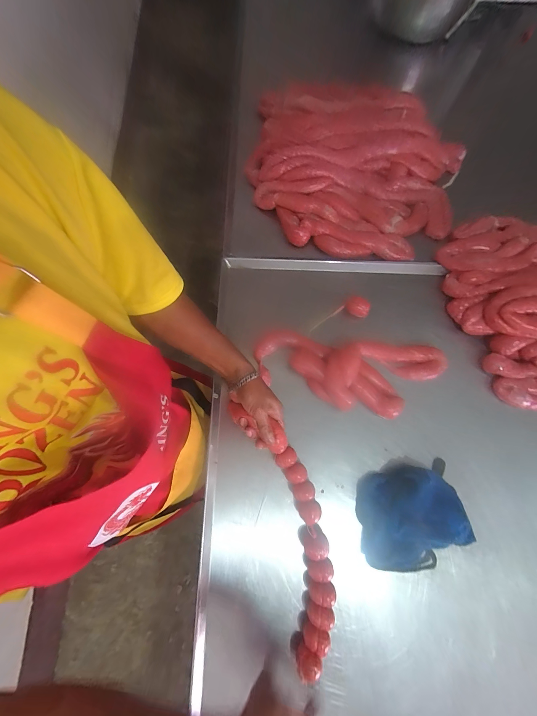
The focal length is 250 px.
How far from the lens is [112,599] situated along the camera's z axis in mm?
1034

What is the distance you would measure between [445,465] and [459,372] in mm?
184

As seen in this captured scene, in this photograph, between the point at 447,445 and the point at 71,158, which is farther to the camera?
the point at 447,445

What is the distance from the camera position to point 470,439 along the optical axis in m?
0.48

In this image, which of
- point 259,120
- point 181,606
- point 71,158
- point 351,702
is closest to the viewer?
point 71,158

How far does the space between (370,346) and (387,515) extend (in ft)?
0.96

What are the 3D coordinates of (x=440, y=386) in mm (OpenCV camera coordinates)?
(332, 55, 485)

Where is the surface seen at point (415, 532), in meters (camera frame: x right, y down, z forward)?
(0.230, 0.272, 0.394)

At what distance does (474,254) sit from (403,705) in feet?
2.59

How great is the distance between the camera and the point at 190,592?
3.417ft

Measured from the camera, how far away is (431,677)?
0.38 m

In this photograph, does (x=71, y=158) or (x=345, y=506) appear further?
(x=345, y=506)

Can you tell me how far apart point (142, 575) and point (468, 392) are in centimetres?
138.2

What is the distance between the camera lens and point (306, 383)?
19.03 inches

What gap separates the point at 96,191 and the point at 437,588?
706 millimetres

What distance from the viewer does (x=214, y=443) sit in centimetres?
46.9

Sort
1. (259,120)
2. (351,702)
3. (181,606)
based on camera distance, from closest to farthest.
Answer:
(351,702)
(259,120)
(181,606)

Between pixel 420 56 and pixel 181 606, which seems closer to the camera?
pixel 420 56

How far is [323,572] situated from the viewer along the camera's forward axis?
1.271 feet

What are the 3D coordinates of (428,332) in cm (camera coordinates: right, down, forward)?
(33.8, -5.4, 53.2)

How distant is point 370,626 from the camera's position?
1.320 ft

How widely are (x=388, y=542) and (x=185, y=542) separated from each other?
1048mm

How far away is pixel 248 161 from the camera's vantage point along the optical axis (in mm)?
627
